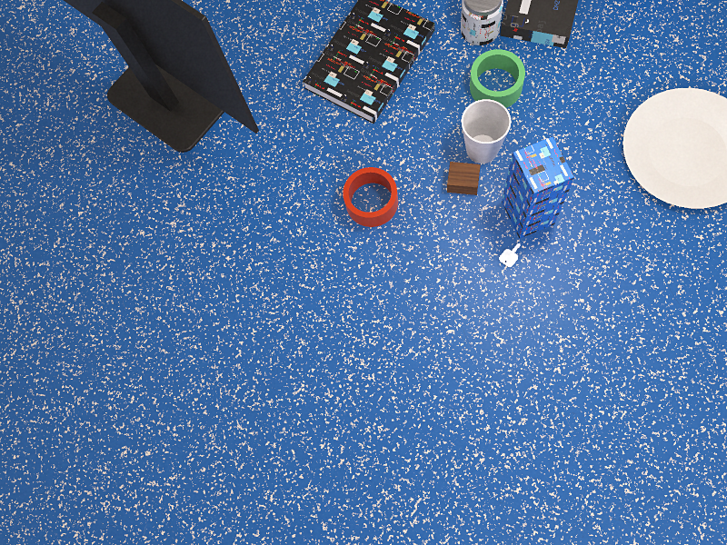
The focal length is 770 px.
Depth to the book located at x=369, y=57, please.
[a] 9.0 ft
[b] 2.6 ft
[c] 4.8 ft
c
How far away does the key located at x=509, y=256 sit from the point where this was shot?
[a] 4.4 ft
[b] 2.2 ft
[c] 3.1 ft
a
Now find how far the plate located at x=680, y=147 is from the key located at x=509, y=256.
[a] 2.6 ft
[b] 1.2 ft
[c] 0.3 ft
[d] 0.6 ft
b
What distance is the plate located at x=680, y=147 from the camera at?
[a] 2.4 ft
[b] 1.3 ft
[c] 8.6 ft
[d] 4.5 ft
d
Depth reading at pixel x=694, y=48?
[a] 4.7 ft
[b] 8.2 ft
a
